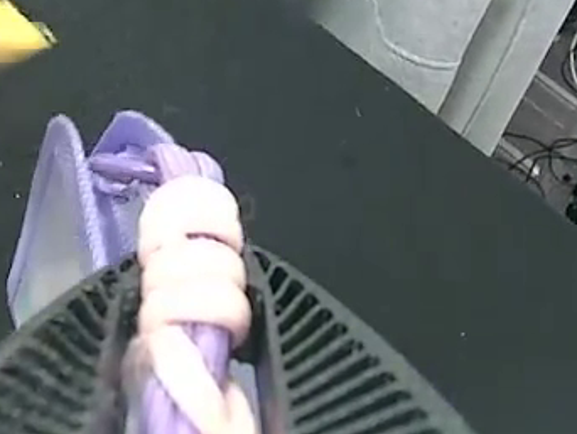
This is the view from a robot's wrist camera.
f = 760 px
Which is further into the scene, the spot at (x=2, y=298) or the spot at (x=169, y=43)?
The spot at (x=169, y=43)

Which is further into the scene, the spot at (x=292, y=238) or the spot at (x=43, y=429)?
The spot at (x=292, y=238)

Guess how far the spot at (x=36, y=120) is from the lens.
41.0 centimeters

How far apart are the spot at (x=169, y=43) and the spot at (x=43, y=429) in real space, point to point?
39.4 centimeters

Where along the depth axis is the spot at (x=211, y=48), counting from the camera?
47.0 centimeters

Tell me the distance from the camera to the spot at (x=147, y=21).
46.3 centimeters

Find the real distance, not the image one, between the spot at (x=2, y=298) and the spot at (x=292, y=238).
15.5 centimeters

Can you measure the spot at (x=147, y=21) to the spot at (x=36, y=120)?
10.1 centimeters

